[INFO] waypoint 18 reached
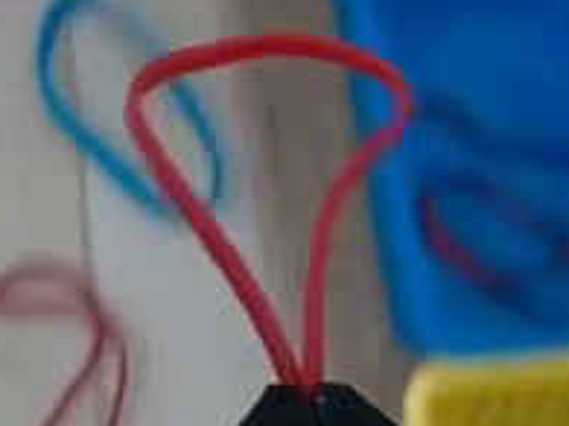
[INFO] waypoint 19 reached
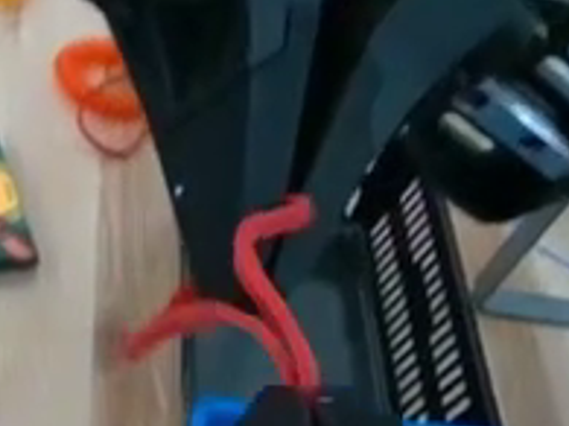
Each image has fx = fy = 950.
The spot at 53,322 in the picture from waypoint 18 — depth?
24.2 centimetres

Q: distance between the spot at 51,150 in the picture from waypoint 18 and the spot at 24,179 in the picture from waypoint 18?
1.1 centimetres

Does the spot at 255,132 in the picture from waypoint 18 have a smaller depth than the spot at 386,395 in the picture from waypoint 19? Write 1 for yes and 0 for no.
1

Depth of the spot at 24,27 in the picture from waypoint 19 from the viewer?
47.0 centimetres

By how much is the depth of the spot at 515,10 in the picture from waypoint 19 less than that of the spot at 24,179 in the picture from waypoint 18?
7.3 centimetres

